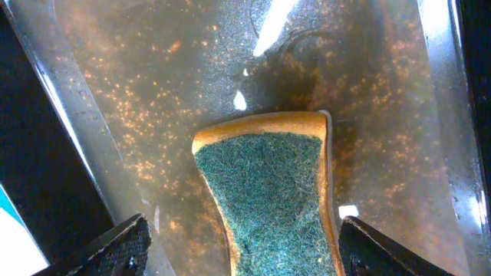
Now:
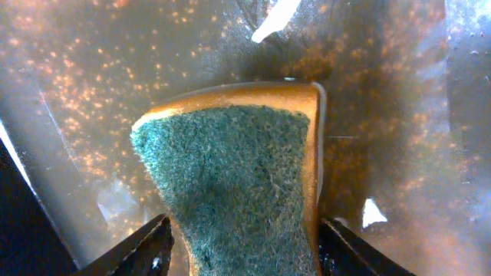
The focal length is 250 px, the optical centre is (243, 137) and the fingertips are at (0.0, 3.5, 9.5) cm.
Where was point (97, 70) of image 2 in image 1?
[152, 98]
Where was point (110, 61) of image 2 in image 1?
[163, 92]
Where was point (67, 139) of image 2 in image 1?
[124, 151]
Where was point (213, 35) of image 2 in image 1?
[245, 74]
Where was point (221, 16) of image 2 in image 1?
[251, 60]
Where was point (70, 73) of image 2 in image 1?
[130, 100]
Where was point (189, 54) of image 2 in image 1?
[225, 87]
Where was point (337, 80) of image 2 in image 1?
[339, 108]
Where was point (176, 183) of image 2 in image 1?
[226, 189]
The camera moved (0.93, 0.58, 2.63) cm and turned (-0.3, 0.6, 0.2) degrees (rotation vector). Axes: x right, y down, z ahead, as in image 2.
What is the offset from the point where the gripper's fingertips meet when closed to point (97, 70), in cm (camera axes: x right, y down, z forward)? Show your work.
Same point in image 1: (152, 98)
Lens distortion: small
Corrected for the turn = (152, 98) rotated by (0.3, -0.6, -0.2) degrees = (149, 97)
Disparity in x = 149 - 97 = 52 px
Pixels from centre = 149 - 243 = -94 px
Depth = (focal length * move right - pixels from centre * move ahead) / disparity = (250 * 0.93 - (-94) * 2.63) / 52 = (232.5 - (-247.22)) / 52 = 479.72 / 52 = 9.2 cm
Right of the camera = (x - centre x) * depth / focal length = (97 - 243) * 9.2 / 250 = -5.4 cm
Down from the camera = (y - centre y) * depth / focal length = (70 - 137) * 9.2 / 250 = -2.5 cm
Offset = (right, down, depth) - fingertips = (-5.4, -2.5, 9.2) - (0.0, 3.5, 9.5) = (-5.4, -6.0, -0.3) cm
Between the fingers? no
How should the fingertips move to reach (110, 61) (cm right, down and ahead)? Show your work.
Same point in image 1: (163, 92)
Lens distortion: small
Corrected for the turn = (163, 92) rotated by (0.3, -0.6, -0.2) degrees = (160, 91)
Disparity in x = 160 - 110 = 50 px
Pixels from centre = 160 - 243 = -83 px
Depth = (focal length * move right - pixels from centre * move ahead) / disparity = (250 * 0.93 - (-83) * 2.63) / 50 = (232.5 - (-218.29)) / 50 = 450.79 / 50 = 9.0 cm
Right of the camera = (x - centre x) * depth / focal length = (110 - 243) * 9.0 / 250 = -4.8 cm
Down from the camera = (y - centre y) * depth / focal length = (61 - 137) * 9.0 / 250 = -2.7 cm
Offset = (right, down, depth) - fingertips = (-4.8, -2.7, 9.0) - (0.0, 3.5, 9.5) = (-4.8, -6.2, -0.5) cm
Between the fingers? no
